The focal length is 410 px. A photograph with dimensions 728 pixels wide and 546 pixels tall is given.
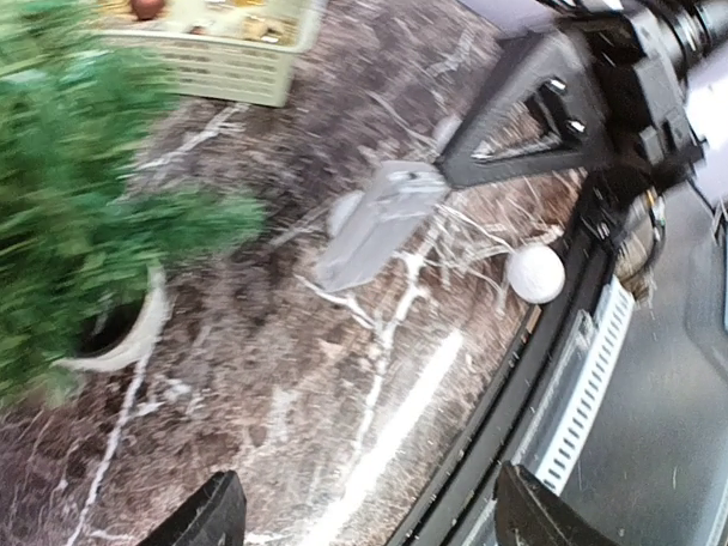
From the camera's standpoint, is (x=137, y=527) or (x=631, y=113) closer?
(x=631, y=113)

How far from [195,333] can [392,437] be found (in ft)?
0.55

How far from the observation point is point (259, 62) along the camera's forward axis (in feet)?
0.99

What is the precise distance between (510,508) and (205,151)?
13.52 inches

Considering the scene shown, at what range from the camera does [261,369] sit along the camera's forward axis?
287 millimetres

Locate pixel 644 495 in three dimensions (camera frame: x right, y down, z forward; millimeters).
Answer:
(310, 244, 333)

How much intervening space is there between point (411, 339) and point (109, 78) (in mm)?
277

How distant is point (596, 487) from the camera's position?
32.3cm

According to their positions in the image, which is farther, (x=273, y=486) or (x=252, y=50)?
(x=252, y=50)

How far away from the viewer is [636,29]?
0.361 feet

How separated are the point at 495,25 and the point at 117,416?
663 mm

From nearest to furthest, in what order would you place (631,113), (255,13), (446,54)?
(631,113), (255,13), (446,54)

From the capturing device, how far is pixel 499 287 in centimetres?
36.4

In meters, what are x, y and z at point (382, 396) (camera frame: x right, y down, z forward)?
(0.014, 0.094, 0.304)

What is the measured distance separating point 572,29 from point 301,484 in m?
0.32

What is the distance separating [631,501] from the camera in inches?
12.88

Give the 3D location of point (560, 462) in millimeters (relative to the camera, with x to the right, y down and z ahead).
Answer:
(182, 175, 322)

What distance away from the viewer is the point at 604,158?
0.527 feet

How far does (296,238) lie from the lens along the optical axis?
0.33 meters

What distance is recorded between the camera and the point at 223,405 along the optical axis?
0.27 meters

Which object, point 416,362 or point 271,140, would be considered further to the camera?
point 271,140

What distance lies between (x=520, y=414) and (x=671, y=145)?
26.6 cm

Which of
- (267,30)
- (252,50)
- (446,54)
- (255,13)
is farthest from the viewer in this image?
(446,54)
